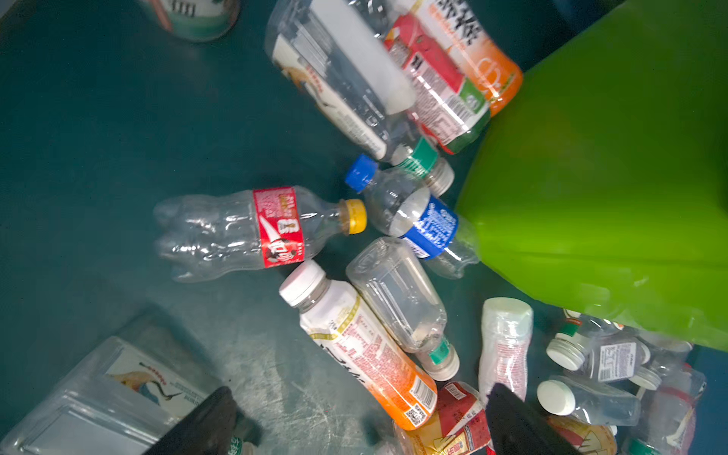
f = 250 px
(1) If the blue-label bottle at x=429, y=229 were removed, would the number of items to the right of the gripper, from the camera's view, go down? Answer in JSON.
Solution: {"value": "yes"}
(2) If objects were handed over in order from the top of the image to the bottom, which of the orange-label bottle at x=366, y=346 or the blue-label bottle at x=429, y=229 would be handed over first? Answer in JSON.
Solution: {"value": "the blue-label bottle"}
